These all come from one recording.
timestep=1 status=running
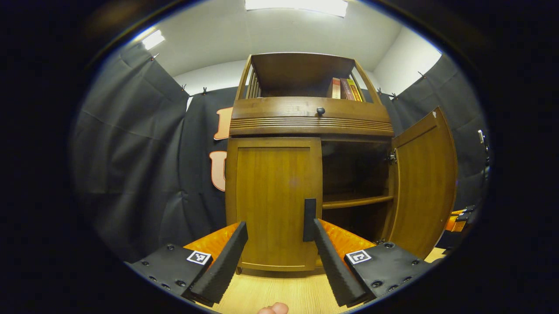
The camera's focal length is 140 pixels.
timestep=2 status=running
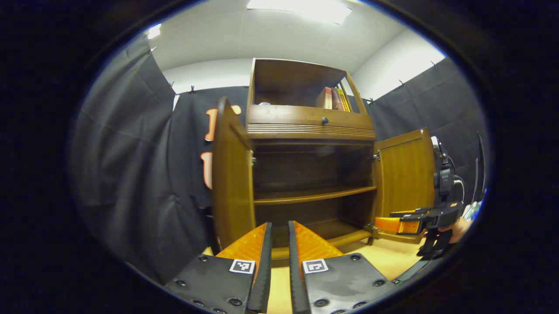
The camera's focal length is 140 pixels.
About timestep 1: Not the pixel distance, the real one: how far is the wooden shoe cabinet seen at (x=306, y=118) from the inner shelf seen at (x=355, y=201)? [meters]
0.335 metres

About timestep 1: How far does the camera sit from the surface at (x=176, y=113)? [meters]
0.856 metres

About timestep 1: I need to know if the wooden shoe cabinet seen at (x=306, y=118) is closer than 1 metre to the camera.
Yep

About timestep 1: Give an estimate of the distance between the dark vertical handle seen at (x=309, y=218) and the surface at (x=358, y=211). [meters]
0.448 metres

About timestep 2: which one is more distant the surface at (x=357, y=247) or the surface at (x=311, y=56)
The surface at (x=311, y=56)

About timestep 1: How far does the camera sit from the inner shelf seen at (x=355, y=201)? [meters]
0.365 metres

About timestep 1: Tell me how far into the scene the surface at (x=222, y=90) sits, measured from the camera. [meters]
1.107 metres

